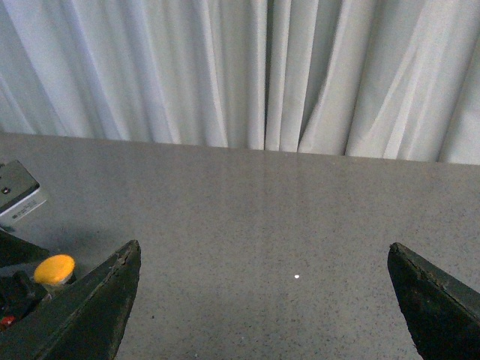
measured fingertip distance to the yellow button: 29.8 cm
